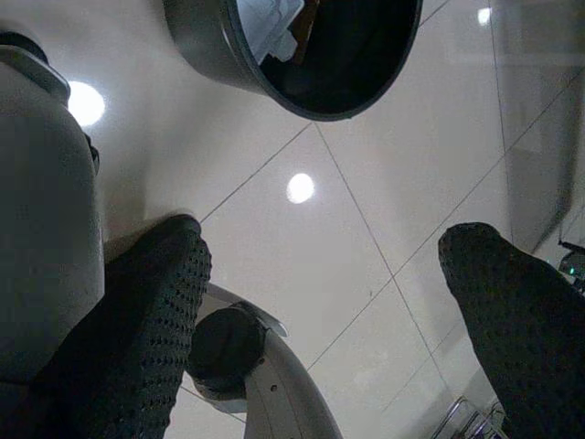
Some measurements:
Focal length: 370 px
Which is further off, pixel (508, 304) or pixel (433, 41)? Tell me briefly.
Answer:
That's pixel (433, 41).
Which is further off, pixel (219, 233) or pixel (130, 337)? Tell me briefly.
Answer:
That's pixel (219, 233).
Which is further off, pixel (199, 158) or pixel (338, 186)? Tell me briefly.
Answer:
That's pixel (338, 186).
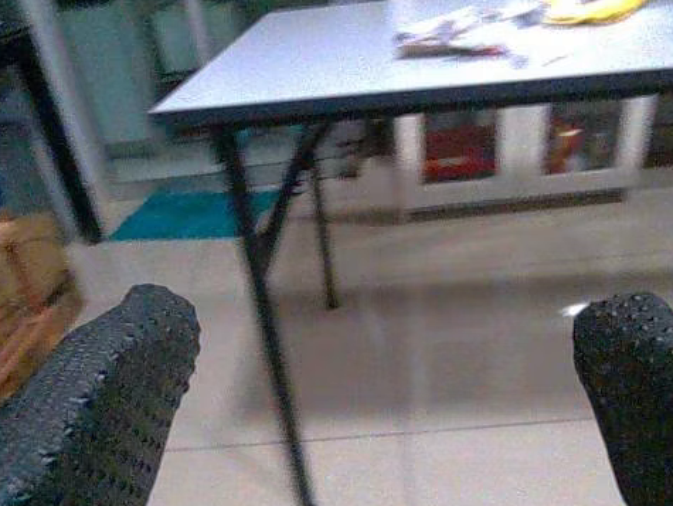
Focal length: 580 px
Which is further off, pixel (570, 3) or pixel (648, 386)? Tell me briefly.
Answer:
That's pixel (570, 3).
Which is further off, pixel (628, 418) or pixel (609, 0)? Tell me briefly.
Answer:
That's pixel (609, 0).
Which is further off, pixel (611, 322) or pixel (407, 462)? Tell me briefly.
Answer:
That's pixel (407, 462).
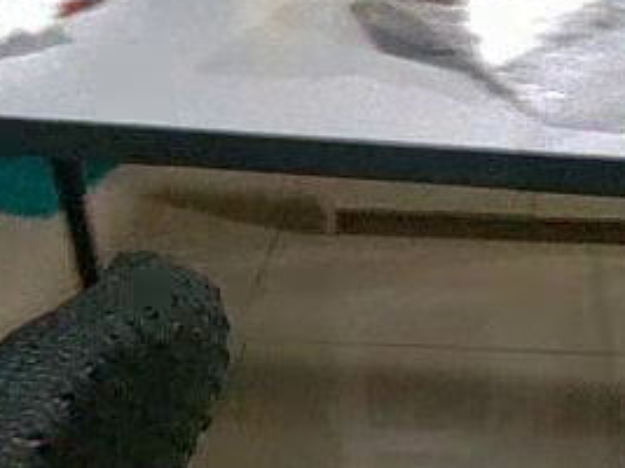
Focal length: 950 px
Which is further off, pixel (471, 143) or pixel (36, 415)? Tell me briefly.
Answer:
That's pixel (471, 143).
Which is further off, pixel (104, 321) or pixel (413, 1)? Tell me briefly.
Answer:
That's pixel (413, 1).
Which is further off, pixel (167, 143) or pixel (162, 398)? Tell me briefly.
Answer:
That's pixel (167, 143).
